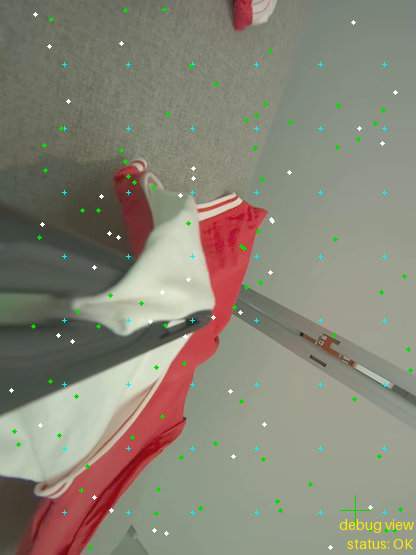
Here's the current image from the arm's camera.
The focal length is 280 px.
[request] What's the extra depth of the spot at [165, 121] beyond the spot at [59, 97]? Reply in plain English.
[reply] The distance from the camera to the spot at [165, 121] minus the distance to the spot at [59, 97] comes out to 5.2 centimeters.
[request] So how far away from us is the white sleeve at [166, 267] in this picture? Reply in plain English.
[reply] In this image, the depth of the white sleeve at [166, 267] is roughly 7.6 centimeters.
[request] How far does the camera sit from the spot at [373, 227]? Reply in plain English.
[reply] The camera's distance to the spot at [373, 227] comes out to 48.7 centimeters.
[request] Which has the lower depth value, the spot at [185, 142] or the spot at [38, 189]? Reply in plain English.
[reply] The spot at [185, 142] and the spot at [38, 189] differ in depth, and the closer of them is the spot at [38, 189].
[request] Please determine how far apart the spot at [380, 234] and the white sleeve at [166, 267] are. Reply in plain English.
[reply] The distance separating the spot at [380, 234] and the white sleeve at [166, 267] is roughly 51.5 centimeters.
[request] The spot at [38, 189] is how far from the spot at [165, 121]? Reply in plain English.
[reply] The spot at [165, 121] and the spot at [38, 189] sit about 9.7 centimeters from each other.
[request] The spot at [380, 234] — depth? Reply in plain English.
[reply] The depth of the spot at [380, 234] is 48.1 centimeters.
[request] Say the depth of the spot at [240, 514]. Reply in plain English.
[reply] The spot at [240, 514] sits 67.2 centimeters from the camera.
